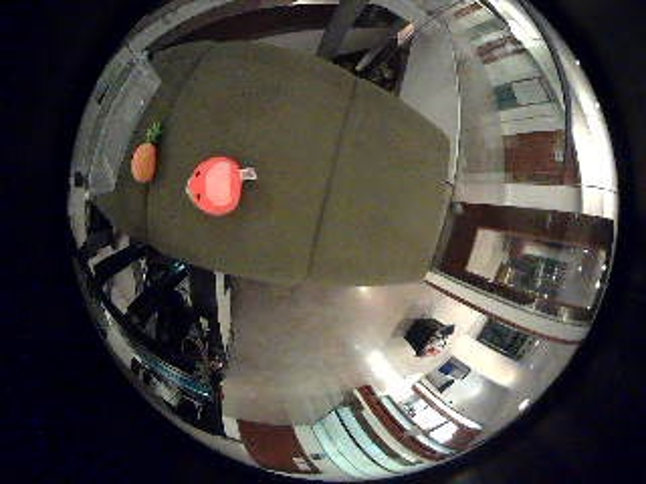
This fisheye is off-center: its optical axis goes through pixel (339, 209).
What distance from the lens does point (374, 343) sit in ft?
3.901

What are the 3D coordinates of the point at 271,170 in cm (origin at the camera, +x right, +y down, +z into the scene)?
(-18.6, -9.6, 37.2)

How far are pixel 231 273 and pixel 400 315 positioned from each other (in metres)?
1.574

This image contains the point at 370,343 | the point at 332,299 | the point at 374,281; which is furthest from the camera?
the point at 370,343

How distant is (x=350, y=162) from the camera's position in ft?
1.482

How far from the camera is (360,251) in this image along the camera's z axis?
49.4 cm

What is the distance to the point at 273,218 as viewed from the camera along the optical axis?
385 millimetres

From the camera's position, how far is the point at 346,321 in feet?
3.400

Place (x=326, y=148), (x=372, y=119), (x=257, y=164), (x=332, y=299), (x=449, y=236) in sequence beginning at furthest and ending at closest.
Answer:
(x=449, y=236), (x=332, y=299), (x=372, y=119), (x=326, y=148), (x=257, y=164)

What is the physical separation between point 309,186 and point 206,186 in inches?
9.97

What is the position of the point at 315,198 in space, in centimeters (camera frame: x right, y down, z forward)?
(-7.4, -2.3, 42.4)

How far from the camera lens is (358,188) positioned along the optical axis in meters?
0.470

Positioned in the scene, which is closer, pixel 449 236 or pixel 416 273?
pixel 416 273

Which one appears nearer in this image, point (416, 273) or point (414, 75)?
point (416, 273)

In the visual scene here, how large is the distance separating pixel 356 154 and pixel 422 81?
3561mm

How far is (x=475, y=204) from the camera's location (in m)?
1.273

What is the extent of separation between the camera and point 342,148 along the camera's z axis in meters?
0.439

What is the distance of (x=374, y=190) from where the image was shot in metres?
0.492

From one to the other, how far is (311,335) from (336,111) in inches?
55.76

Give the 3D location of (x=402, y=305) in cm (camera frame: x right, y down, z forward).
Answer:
(58.9, 96.0, 125.1)

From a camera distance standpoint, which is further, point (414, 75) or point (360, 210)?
point (414, 75)

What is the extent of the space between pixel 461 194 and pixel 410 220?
1380 mm

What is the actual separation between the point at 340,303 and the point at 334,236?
82.9 cm
